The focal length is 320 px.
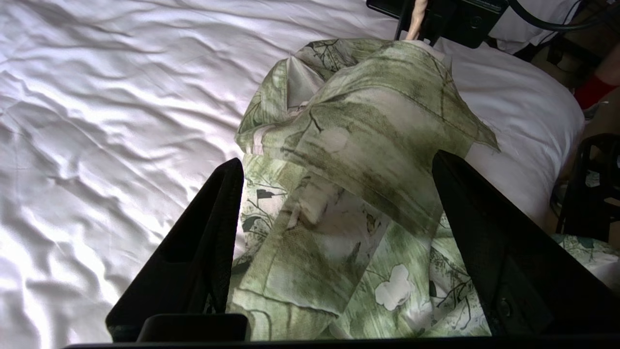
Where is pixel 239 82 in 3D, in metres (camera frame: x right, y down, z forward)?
(-0.100, -0.137, 0.444)

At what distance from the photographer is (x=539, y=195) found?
44.7 centimetres

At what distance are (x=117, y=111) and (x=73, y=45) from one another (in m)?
0.120

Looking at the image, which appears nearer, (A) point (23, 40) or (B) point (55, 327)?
(B) point (55, 327)

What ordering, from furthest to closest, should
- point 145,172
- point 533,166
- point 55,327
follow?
point 533,166 → point 145,172 → point 55,327

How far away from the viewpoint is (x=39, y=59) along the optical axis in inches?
16.24

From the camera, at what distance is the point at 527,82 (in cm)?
52.0

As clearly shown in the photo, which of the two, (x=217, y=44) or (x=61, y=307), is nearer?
(x=61, y=307)

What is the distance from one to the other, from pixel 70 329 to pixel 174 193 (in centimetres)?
16.6

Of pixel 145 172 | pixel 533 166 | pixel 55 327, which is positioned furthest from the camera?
pixel 533 166

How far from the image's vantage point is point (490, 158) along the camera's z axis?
1.489 feet

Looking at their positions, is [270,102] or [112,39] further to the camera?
[112,39]

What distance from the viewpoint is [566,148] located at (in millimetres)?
513

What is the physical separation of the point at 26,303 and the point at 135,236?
0.113 metres

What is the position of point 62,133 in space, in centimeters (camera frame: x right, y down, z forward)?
(-30.4, -5.6, 38.3)

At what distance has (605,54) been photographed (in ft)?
4.516

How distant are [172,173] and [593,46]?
1.852 meters

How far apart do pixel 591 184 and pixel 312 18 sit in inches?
19.35

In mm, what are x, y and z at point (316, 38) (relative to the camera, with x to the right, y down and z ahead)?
(9, -221, 491)

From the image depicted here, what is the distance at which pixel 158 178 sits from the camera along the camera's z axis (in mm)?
380

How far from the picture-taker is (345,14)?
54.0 cm

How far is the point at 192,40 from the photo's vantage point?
463mm

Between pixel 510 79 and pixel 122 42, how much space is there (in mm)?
605
